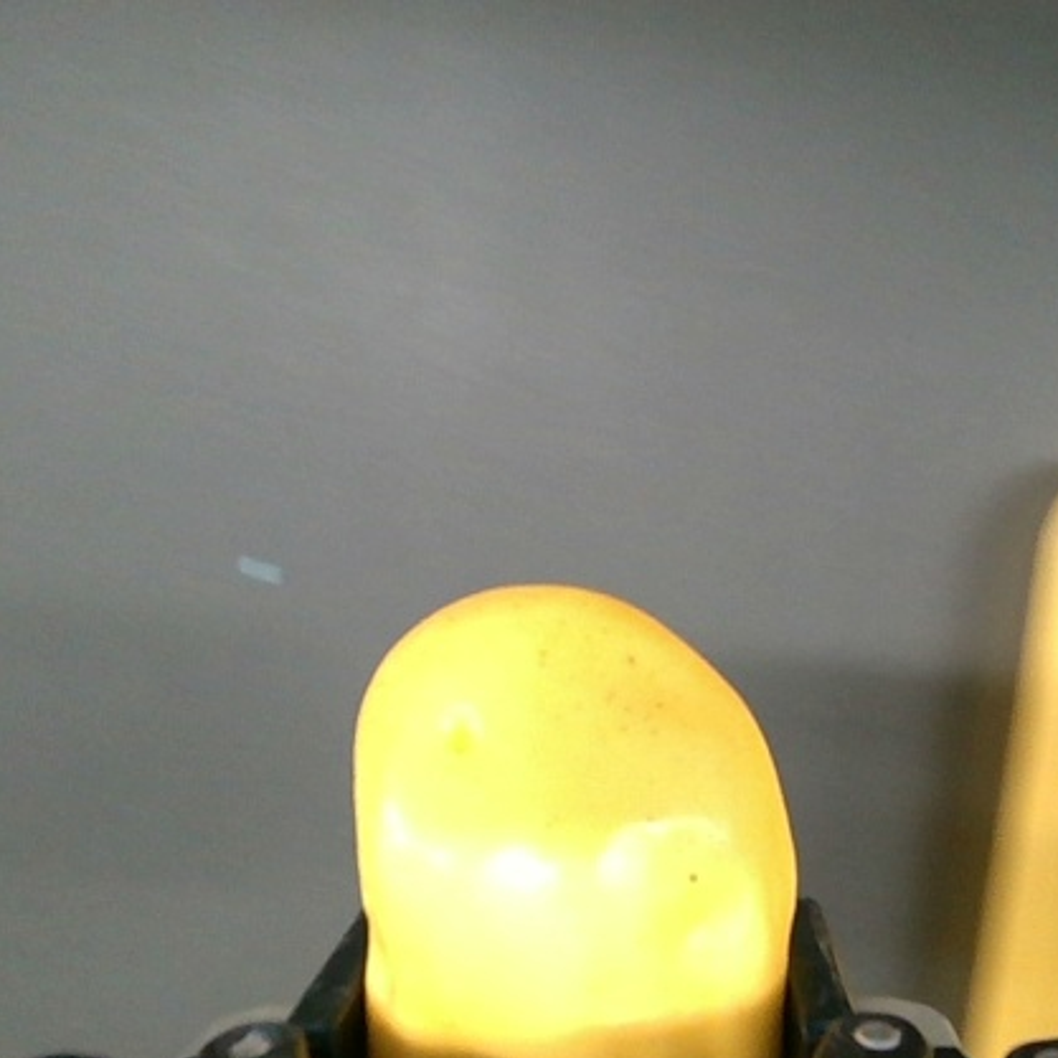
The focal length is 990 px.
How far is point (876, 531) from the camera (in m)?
0.34
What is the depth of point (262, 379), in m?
0.33
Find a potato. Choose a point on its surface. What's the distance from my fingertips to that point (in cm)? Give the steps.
Where the fingertips would meet: pixel (593, 991), depth ~ 16.4 cm
Potato: pixel (567, 787), depth ~ 12.3 cm
Ahead = object depth - fingertip depth = 12.3 - 16.4 = -4.1 cm
Right of the fingertips ~ -0.1 cm
Down from the fingertips ~ -4.1 cm
Distance = sqrt(ahead**2 + right**2 + down**2) = sqrt((-4.1)**2 + (-0.1)**2 + (-4.1)**2) = 5.8 cm
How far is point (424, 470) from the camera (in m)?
0.34
